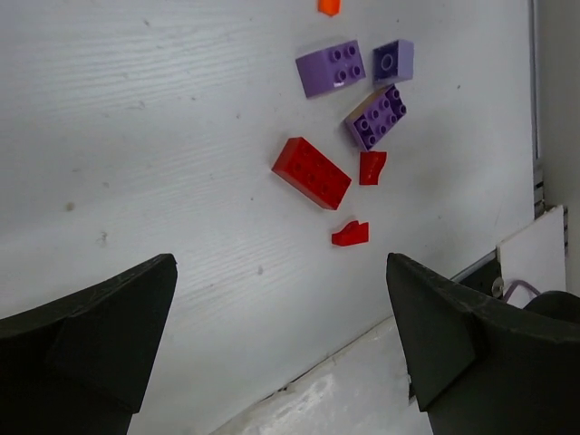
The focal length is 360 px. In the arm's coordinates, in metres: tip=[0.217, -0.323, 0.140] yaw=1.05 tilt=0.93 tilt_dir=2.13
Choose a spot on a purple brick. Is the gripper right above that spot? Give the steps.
Purple brick: at (327, 70)
Spot straight below the gripper: (190, 229)
Gap right in the picture ≈ 0.106 m
Gap up in the picture ≈ 0.123 m
Picture right, in the arm's axes = (cos(yaw), sin(yaw)) = (cos(1.05), sin(1.05)) = (0.498, 0.867)
Picture up, in the arm's axes = (-sin(yaw), cos(yaw)) = (-0.867, 0.498)
Move = gap right × picture right + gap up × picture up = 0.106 × (0.498, 0.867) + 0.123 × (-0.867, 0.498) = (-0.054, 0.153) m
Goal = tip + move = (0.217, -0.323) + (-0.054, 0.153) = (0.163, -0.170) m
Length of the move = √((-0.054)² + 0.153²) = 0.162 m
Lined up (within 0.02 m)? 0.162 ≥ 0.02, so no
